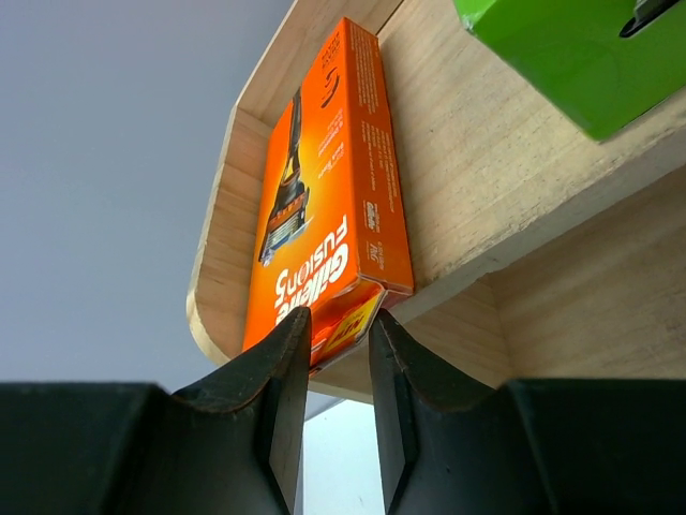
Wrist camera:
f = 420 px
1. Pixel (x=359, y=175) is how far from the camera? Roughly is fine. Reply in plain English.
Approximately 17cm.
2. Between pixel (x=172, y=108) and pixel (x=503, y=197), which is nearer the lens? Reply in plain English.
Going with pixel (x=503, y=197).
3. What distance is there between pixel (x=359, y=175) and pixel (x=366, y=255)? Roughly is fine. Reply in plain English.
4cm or so.
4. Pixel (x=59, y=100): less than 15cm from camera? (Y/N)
N.
